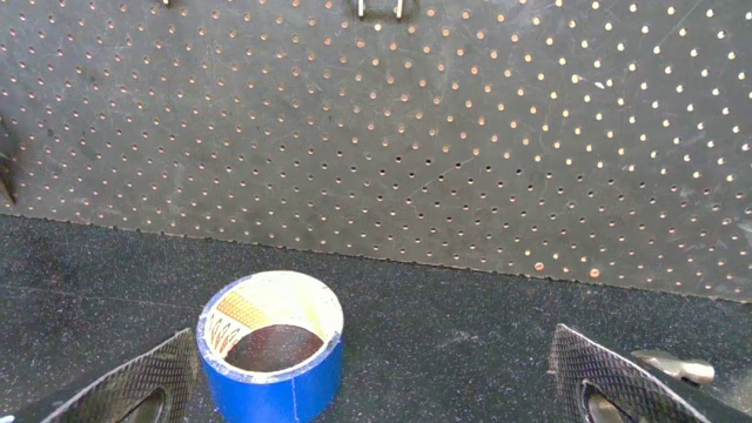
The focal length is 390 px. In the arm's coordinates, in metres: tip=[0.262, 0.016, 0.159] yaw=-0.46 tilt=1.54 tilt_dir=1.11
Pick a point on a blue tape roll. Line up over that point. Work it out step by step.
Blue tape roll: at (270, 348)
Where the gripper would land: below the image
Error right in the image ~ -0.067 m
Error up in the image ~ 0.122 m
Image right, in the arm's axes = (cos(yaw), sin(yaw)) = (cos(-0.46), sin(-0.46)) = (0.896, -0.444)
Image up, in the arm's axes = (-sin(yaw), cos(yaw)) = (0.444, 0.896)
Move = error right * image right + error up * image up = -0.067 * (0.896, -0.444) + 0.122 * (0.444, 0.896) = (-0.006, 0.139) m
Target = tip + move = (0.262, 0.016) + (-0.006, 0.139) = (0.256, 0.155) m
Distance to move = sqrt((-0.006)**2 + 0.139**2) = 0.139 m
Lined up already (within 0.02 m)? 0.139 >= 0.02, so no
